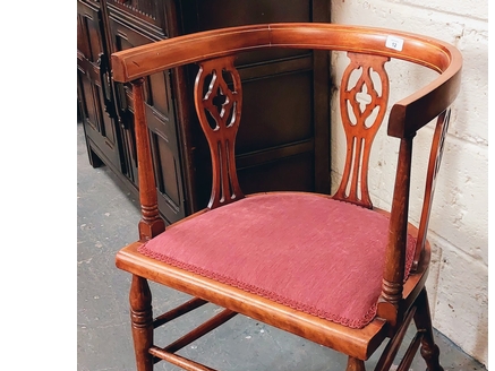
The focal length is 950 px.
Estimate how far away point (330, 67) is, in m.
2.136
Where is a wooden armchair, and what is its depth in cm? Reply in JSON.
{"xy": [293, 232], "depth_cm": 155.8}
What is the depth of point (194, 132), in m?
2.047
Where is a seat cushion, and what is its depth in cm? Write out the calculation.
Pixel: (289, 251)
Endpoints: (146, 242), (409, 267)
Apparent size = √((409 - 146)² + (267 - 242)²) = 264 px
True size ≈ 42.5 cm
Distance = focal length × true size / apparent size = 950 × 42.5 / 264 = 152.9 cm
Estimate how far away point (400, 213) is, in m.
1.336
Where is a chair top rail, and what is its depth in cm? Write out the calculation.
Pixel: (312, 40)
Endpoints: (114, 53), (458, 74)
Apparent size = √((458 - 114)² + (74 - 53)²) = 345 px
True size ≈ 56.8 cm
Distance = focal length × true size / apparent size = 950 × 56.8 / 345 = 156.4 cm
